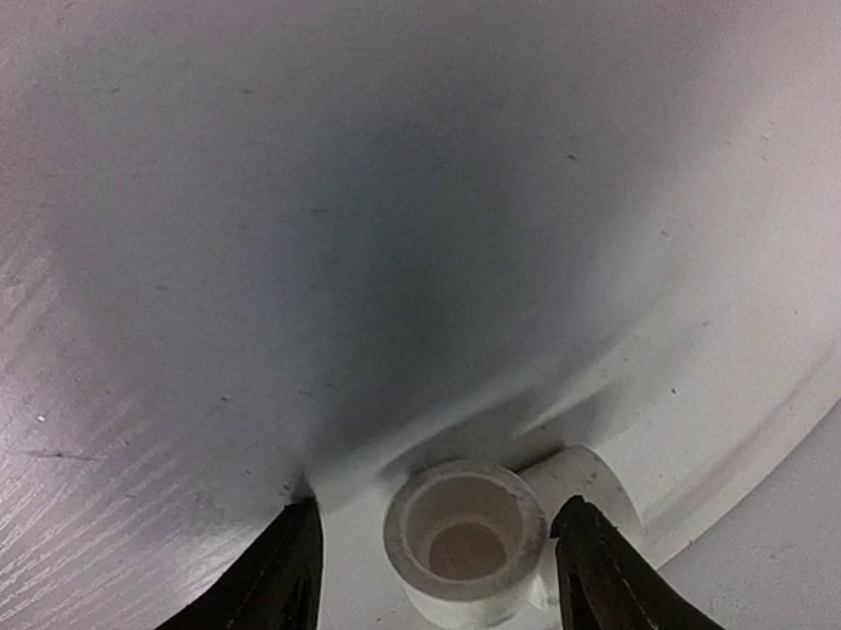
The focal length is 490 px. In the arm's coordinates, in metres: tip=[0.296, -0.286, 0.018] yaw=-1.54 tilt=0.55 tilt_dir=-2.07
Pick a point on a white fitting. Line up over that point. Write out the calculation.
White fitting: at (462, 537)
Spot straight below the gripper: (448, 524)
Gap right in the image ~ 0.002 m
Gap up in the image ~ -0.001 m
Image right, in the arm's axes = (cos(yaw), sin(yaw)) = (cos(-1.54), sin(-1.54)) = (0.031, -1.000)
Image up, in the arm's axes = (-sin(yaw), cos(yaw)) = (1.000, 0.031)
Move = gap right * image right + gap up * image up = 0.002 * (0.031, -1.000) + (-0.001) * (1.000, 0.031) = (-0.001, -0.002) m
New position = tip + move = (0.296, -0.286) + (-0.001, -0.002) = (0.295, -0.288) m
Distance to move = sqrt((-0.001)**2 + (-0.002)**2) = 0.002 m
Lined up before moving (within 0.02 m)? 0.002 < 0.02, so yes
